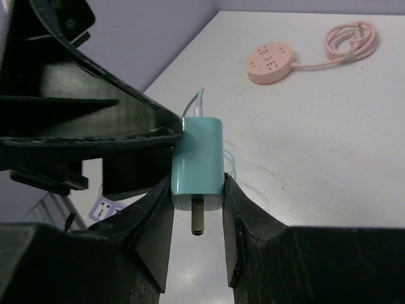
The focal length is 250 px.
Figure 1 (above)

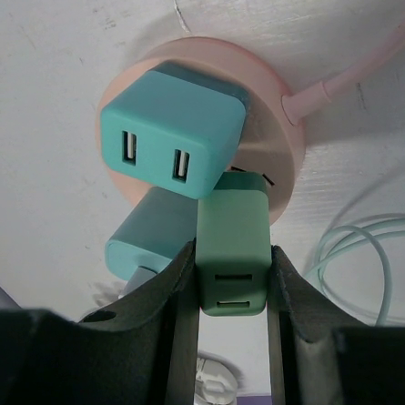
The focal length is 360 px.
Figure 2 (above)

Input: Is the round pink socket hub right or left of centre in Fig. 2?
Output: right
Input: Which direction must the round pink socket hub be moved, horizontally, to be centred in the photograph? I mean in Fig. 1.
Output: left
